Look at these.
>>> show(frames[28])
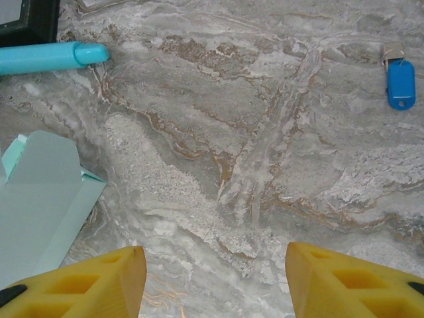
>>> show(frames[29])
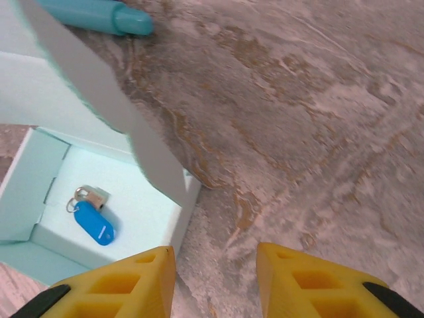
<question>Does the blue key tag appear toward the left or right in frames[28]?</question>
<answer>right</answer>
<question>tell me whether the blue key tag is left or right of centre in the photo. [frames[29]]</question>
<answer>left</answer>
